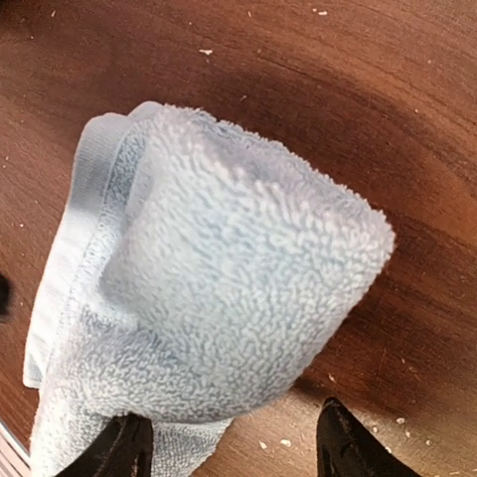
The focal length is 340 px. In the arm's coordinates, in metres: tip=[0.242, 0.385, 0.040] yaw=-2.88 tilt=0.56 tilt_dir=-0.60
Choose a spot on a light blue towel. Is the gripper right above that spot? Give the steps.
Light blue towel: at (210, 260)
Spot straight below the gripper: (261, 381)
Offset right in the picture: about 0.010 m (as if seen from straight overhead; perspective puts the point's pixel left of the landing spot)
Offset up in the picture: about 0.050 m
Picture right, in the arm's axes = (cos(yaw), sin(yaw)) = (cos(-2.88), sin(-2.88)) = (-0.966, -0.259)
Picture up, in the arm's axes = (-sin(yaw), cos(yaw)) = (0.259, -0.966)
Move = offset right * picture right + offset up * picture up = 0.010 * (-0.966, -0.259) + 0.050 * (0.259, -0.966) = (0.003, -0.051) m
New position = tip + move = (0.242, 0.385) + (0.003, -0.051) = (0.245, 0.334) m
Distance to move = sqrt(0.003^2 + (-0.051)^2) = 0.051 m
Lined up (within 0.02 m)? 0.051 >= 0.02, so no
